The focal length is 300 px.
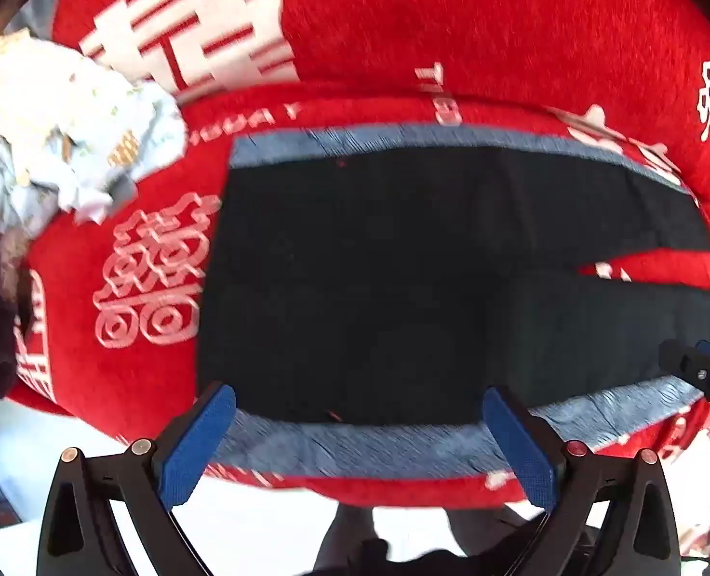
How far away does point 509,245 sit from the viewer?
202 millimetres

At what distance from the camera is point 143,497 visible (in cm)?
4.3

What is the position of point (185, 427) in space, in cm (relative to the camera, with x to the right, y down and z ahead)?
(-5.3, 4.3, 7.4)

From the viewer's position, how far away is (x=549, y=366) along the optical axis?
17.6 centimetres

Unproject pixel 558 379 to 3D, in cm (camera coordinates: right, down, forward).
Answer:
(15.0, 6.6, 17.4)

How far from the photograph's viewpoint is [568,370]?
175 mm

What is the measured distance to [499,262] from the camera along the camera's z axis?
0.20 m

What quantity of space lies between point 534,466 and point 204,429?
0.343 ft

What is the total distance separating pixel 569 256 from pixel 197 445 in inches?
10.30

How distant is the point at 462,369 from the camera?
0.604 ft

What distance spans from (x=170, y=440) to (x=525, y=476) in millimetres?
108

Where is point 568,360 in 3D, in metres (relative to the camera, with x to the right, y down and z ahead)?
(0.159, 0.052, 0.176)

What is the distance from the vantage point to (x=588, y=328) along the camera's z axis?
0.18 meters

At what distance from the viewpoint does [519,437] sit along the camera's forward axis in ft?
0.24

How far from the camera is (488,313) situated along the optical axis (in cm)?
19.0

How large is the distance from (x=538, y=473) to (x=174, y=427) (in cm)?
11.0

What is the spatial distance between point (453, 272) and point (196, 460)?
0.19m

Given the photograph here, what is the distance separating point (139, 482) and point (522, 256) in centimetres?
24.5
